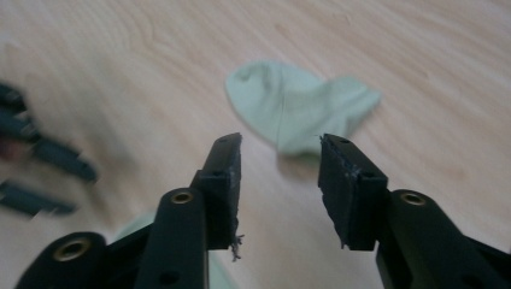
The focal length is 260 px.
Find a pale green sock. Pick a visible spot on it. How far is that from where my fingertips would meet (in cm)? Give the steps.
Where the fingertips would meet: pixel (275, 159), depth ≈ 11.2 cm
Pale green sock: pixel (293, 106), depth ≈ 23.1 cm
Forward = object depth − fingertip depth = 23.1 − 11.2 = 11.9 cm
Right of the fingertips ≈ 2.5 cm
Down from the fingertips ≈ -4.0 cm
Distance = √(forward² + right² + down²) = √(11.9² + 2.5² + (-4.0)²) = 12.8 cm
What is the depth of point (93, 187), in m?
0.207
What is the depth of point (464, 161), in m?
0.204
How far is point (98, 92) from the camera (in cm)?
24.6
